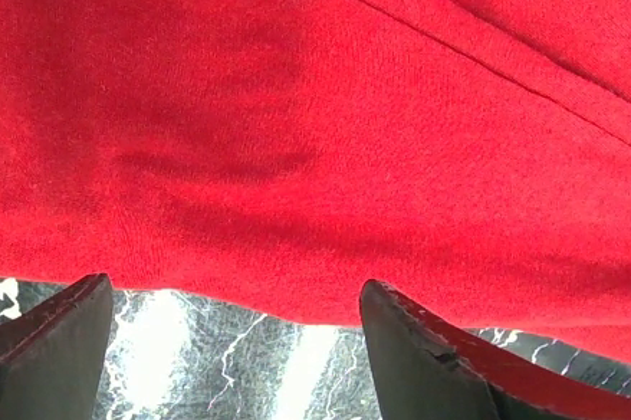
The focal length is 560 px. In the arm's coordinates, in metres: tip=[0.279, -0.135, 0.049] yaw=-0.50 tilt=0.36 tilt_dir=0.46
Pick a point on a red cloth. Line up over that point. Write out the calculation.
Red cloth: pixel (268, 89)
Where the gripper would land: (217, 231)
Offset right in the image ~ 0.015 m
Offset up in the image ~ 0.044 m
Image right, in the arm's axes = (cos(yaw), sin(yaw)) = (cos(-0.50), sin(-0.50)) = (0.878, -0.479)
Image up, in the arm's axes = (-sin(yaw), cos(yaw)) = (0.479, 0.878)
Move = offset right * image right + offset up * image up = 0.015 * (0.878, -0.479) + 0.044 * (0.479, 0.878) = (0.034, 0.031) m
New position = tip + move = (0.279, -0.135) + (0.034, 0.031) = (0.313, -0.104) m
Distance to move = sqrt(0.034**2 + 0.031**2) = 0.046 m
Already lined up (within 0.02 m)? 0.046 >= 0.02, so no
